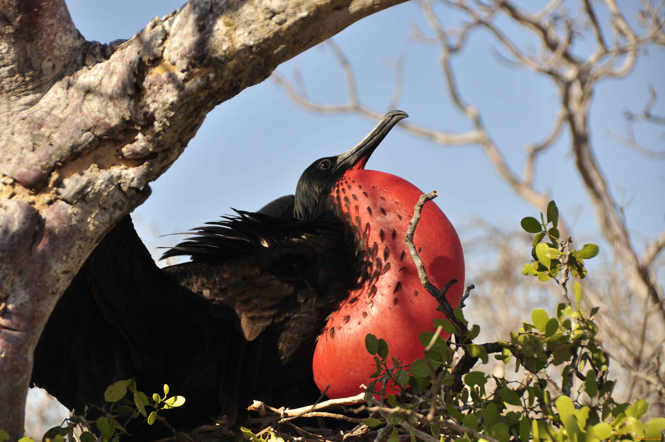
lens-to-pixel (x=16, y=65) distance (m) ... 0.825
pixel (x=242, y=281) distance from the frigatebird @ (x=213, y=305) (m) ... 0.051
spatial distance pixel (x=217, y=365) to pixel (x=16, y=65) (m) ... 0.417
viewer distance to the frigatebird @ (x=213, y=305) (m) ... 1.045
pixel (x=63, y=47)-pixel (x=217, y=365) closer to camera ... pixel (x=63, y=47)
